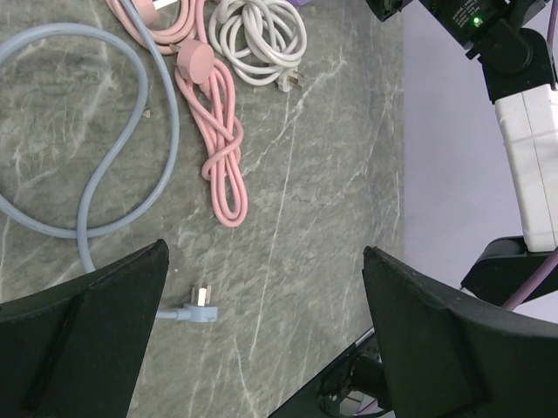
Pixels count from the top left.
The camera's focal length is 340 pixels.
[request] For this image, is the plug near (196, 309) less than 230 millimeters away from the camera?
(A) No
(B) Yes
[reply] A
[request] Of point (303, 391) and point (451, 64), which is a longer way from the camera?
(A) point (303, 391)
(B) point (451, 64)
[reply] B
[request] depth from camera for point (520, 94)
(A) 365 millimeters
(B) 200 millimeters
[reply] A
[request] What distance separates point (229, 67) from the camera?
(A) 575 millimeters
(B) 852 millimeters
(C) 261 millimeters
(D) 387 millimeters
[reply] D
